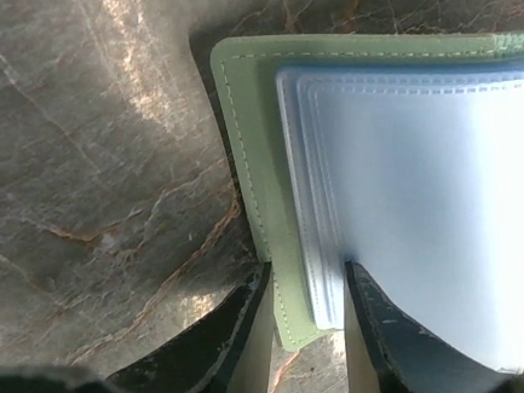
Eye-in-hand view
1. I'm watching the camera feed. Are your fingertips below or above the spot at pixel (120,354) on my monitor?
above
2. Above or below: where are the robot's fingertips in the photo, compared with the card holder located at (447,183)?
below
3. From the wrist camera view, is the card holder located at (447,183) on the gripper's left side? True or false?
false
